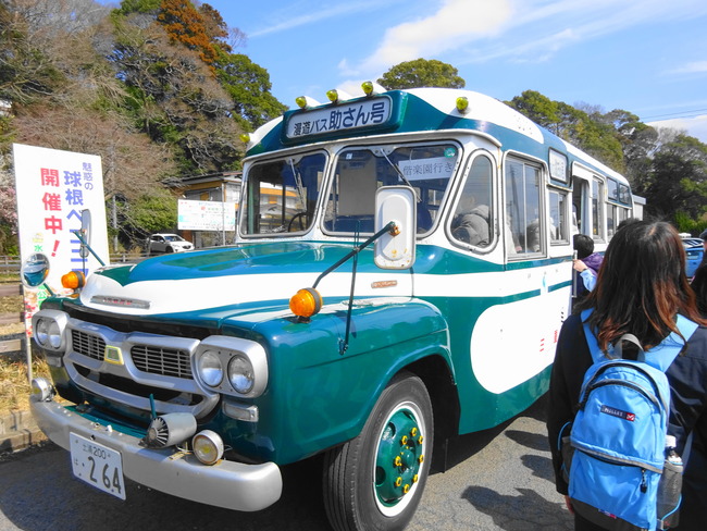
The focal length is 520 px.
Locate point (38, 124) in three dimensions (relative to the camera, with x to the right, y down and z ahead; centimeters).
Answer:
(-1095, -490, 1825)

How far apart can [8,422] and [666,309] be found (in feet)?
16.1

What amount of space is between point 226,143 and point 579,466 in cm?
3112

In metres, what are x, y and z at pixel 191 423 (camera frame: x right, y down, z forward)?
(-0.67, 0.66, 2.19)

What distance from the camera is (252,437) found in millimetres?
2162

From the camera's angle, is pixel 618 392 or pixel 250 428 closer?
pixel 618 392

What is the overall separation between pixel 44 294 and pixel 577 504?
556 centimetres

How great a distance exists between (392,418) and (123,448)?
130cm

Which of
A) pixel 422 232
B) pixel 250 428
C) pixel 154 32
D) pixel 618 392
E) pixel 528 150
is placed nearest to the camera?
pixel 618 392

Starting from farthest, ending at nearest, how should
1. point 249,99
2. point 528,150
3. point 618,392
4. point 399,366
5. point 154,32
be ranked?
point 249,99, point 154,32, point 528,150, point 399,366, point 618,392

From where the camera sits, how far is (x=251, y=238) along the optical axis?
438cm

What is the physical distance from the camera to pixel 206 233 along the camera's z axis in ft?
90.5

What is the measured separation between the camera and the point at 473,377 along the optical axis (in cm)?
337

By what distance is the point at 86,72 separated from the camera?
21.7 metres

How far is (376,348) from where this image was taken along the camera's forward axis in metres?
2.51

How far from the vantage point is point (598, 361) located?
1723 mm

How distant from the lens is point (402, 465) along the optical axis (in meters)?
2.81

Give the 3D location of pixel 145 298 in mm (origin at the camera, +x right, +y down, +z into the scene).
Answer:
(-1038, 165, 2615)

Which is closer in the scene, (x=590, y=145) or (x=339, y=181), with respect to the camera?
(x=339, y=181)

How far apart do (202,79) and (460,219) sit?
1218 inches

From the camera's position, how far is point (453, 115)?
11.4ft

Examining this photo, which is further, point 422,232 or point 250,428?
point 422,232

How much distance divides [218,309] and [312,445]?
762 mm
